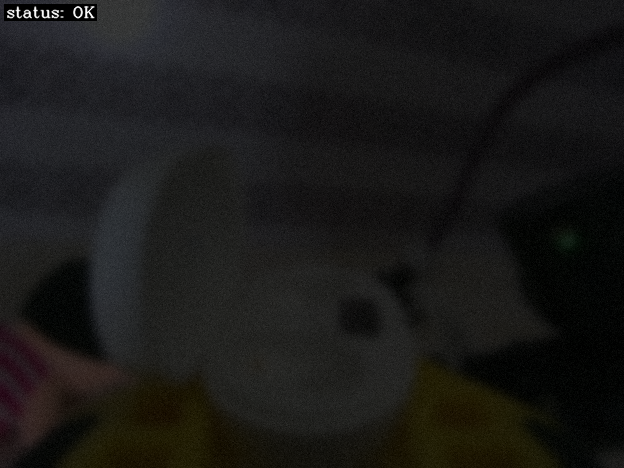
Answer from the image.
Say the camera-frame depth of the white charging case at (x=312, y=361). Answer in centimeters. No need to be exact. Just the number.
7

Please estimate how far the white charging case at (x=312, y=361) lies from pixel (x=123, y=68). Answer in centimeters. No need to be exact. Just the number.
47

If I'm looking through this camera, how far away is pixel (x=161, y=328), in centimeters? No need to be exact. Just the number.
7

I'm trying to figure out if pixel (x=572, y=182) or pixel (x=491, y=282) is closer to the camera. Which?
pixel (x=572, y=182)

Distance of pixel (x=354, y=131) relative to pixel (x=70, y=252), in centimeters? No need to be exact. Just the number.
41

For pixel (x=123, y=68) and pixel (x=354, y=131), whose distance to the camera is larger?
pixel (x=354, y=131)

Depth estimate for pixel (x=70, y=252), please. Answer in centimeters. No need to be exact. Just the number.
49

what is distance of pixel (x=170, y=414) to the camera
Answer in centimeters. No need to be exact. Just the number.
7

